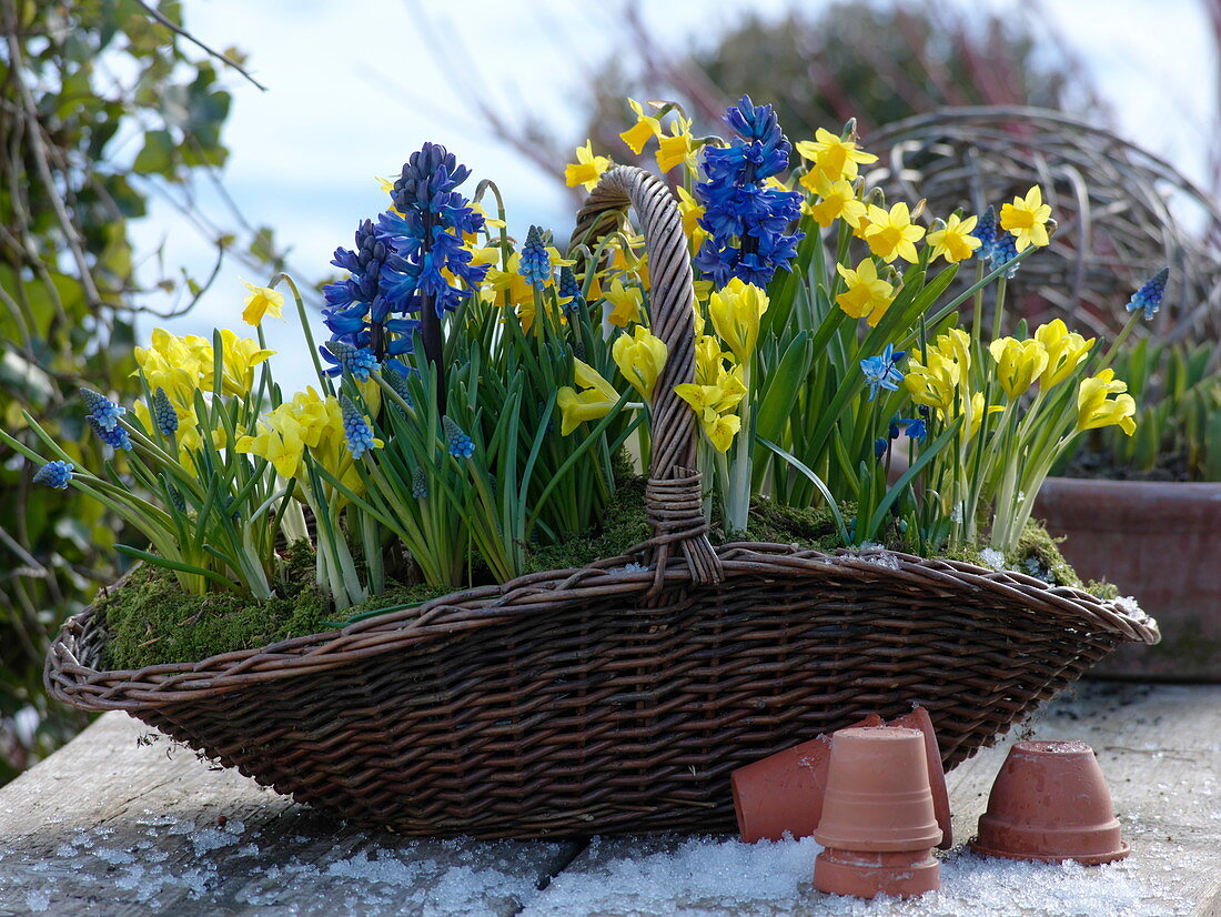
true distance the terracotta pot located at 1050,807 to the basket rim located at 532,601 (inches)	13.1
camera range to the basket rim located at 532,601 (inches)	37.4
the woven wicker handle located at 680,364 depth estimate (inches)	38.1
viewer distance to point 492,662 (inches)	38.8
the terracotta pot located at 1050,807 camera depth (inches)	39.7
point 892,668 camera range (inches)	40.0
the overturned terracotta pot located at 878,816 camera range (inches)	36.8
